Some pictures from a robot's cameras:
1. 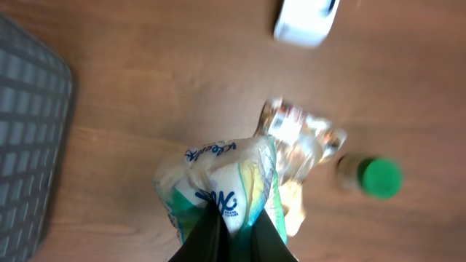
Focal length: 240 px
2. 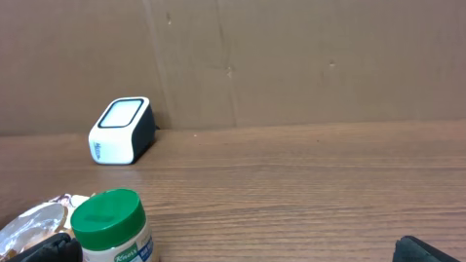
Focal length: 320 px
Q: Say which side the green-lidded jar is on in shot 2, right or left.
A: left
